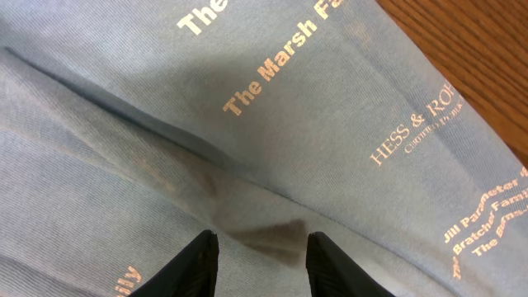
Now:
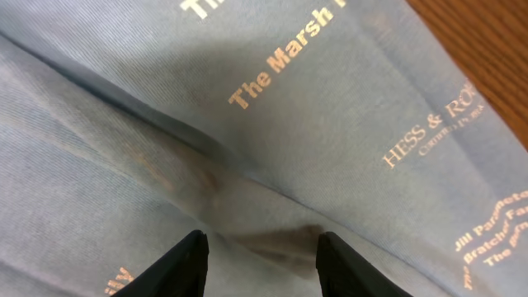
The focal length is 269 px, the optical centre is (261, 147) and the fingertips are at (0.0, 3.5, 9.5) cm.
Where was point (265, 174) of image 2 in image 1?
[259, 175]
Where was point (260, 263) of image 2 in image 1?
[258, 258]
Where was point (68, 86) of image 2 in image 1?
[78, 101]
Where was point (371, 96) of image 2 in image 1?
[357, 98]
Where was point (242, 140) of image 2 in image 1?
[237, 144]
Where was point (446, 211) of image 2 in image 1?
[434, 205]
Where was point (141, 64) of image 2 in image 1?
[143, 79]
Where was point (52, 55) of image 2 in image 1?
[63, 73]
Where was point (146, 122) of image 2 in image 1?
[149, 131]
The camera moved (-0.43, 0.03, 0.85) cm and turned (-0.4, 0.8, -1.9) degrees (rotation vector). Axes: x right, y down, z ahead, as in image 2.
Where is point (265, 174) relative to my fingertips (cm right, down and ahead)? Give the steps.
In image 1: (259, 175)
Lens distortion: small, but there's too little parallax to triangulate reliably
Depth ~ 11.0 cm
Right of the camera = (x - centre x) * depth / focal length = (265 - 261) * 11.0 / 269 = 0.2 cm
Down from the camera = (y - centre y) * depth / focal length = (174 - 147) * 11.0 / 269 = 1.1 cm
From the fingertips = (right, down, depth) - fingertips = (0.2, 1.1, 11.0) - (0.0, 3.5, 9.5) = (0.2, -2.4, 1.5) cm
Would the fingertips close on that exact spot? no
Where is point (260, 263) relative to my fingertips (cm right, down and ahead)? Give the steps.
In image 1: (258, 258)
Lens distortion: small
Without the rotation = (258, 258) rotated by (0.4, -0.8, 1.9) degrees = (251, 256)
Shift in x = 251 - 260 = -9 px, too small to triangulate
Depth ~ 11.5 cm
Right of the camera = (x - centre x) * depth / focal length = (260 - 261) * 11.5 / 269 = 0.0 cm
Down from the camera = (y - centre y) * depth / focal length = (263 - 147) * 11.5 / 269 = 5.0 cm
From the fingertips = (right, down, depth) - fingertips = (0.0, 5.0, 11.5) - (0.0, 3.5, 9.5) = (0.0, 1.5, 2.0) cm
Would the fingertips close on that exact spot? no
